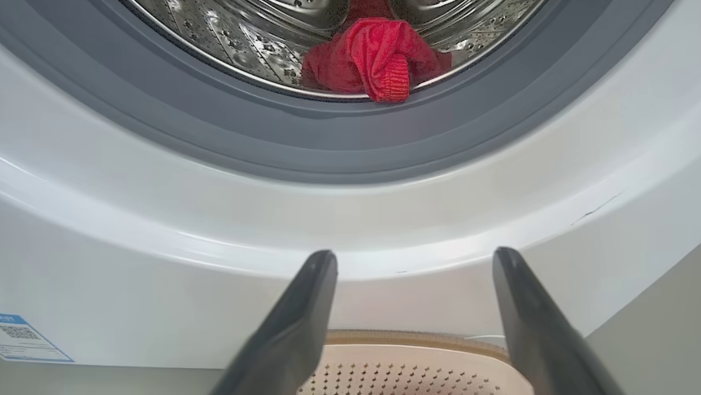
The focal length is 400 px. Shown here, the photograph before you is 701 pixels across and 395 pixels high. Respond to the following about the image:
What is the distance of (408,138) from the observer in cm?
24.5

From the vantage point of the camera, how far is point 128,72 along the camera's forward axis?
24.6cm

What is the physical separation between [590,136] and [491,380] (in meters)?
0.244

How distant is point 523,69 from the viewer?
207 mm

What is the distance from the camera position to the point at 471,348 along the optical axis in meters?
0.361

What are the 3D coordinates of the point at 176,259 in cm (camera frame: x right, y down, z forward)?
(-12.5, 4.6, 30.4)

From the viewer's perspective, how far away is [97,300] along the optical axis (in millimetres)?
356

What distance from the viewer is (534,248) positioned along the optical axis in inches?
11.19

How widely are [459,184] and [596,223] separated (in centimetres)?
10.8

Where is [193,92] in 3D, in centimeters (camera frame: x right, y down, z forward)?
(-9.7, -6.5, 26.9)

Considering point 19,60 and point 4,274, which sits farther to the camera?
point 4,274

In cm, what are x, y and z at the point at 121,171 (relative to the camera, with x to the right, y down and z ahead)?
(-14.3, -1.6, 27.4)

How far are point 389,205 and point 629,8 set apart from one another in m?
0.184

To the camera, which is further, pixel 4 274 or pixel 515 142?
pixel 4 274

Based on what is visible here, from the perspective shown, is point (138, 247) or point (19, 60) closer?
point (19, 60)

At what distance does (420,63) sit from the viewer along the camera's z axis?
26.1cm

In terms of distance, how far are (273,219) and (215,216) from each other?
0.133 feet

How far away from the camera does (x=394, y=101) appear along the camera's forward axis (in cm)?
26.2

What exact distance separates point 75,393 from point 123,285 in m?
0.208

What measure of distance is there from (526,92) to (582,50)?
0.116 ft

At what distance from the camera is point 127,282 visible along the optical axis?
33.2cm
